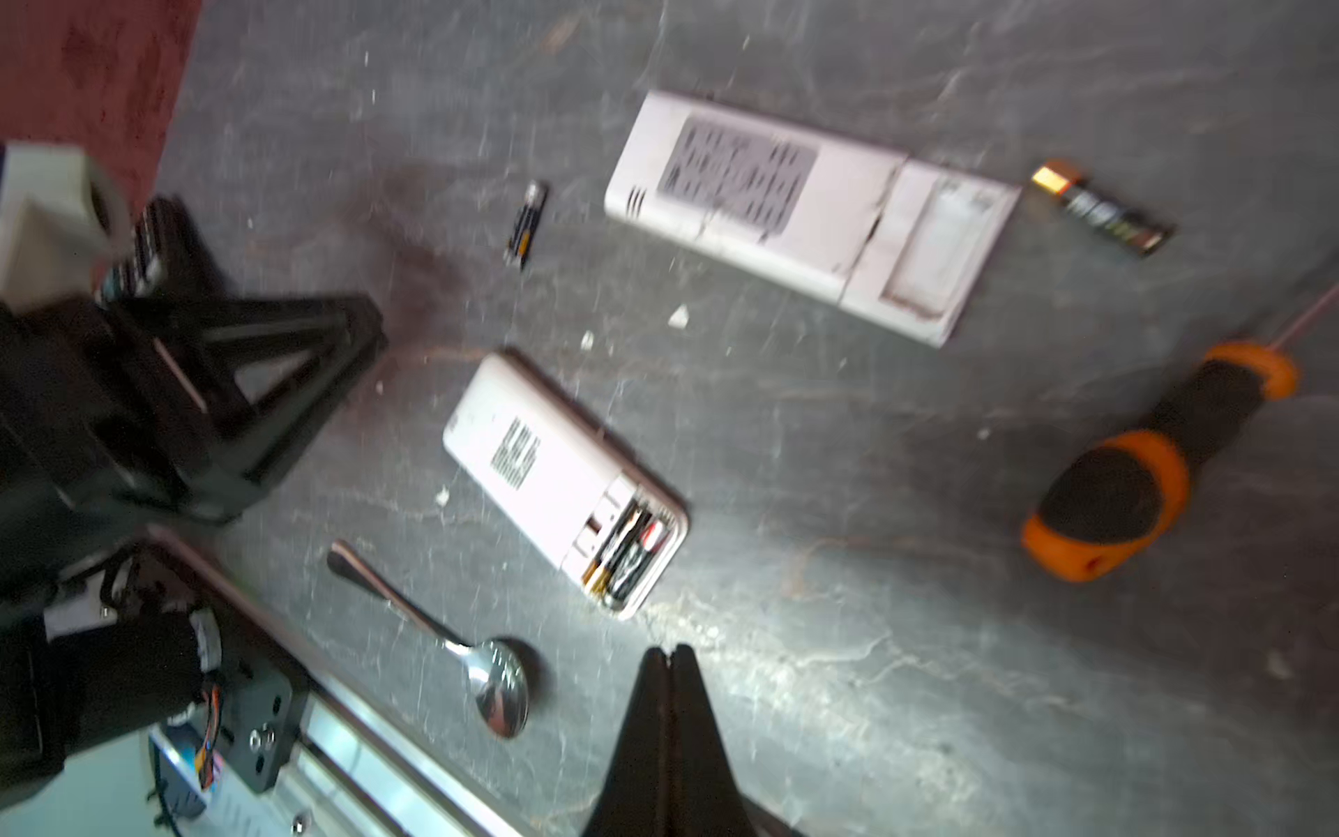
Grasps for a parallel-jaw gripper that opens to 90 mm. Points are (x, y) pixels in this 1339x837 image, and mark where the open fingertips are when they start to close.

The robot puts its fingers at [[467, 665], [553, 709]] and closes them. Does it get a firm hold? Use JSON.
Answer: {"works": false, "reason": "slips"}

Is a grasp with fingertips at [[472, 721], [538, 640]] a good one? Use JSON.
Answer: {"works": true}

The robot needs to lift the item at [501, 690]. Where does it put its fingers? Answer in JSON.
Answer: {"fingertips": [[472, 720], [538, 639]]}

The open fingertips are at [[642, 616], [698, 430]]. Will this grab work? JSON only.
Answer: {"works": false, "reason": "slips"}

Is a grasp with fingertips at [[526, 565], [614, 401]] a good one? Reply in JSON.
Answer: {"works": true}

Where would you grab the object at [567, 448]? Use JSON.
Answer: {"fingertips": [[520, 539], [603, 407]]}

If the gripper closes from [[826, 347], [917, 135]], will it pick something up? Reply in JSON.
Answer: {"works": true}

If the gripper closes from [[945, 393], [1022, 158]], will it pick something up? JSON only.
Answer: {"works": false, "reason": "slips"}

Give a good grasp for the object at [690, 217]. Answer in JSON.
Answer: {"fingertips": [[742, 301], [823, 122]]}

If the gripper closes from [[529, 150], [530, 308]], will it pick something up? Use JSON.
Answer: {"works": false, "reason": "slips"}

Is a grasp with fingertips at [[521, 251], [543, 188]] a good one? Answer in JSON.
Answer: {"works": false, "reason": "finger_hits_object"}

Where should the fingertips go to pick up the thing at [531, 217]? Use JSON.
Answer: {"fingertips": [[499, 304], [561, 149]]}

